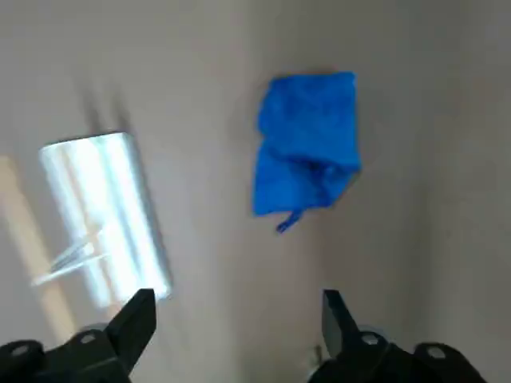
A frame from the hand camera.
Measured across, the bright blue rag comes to one hundred twenty-five millimetres.
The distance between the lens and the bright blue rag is three hundred eighty-eight millimetres.
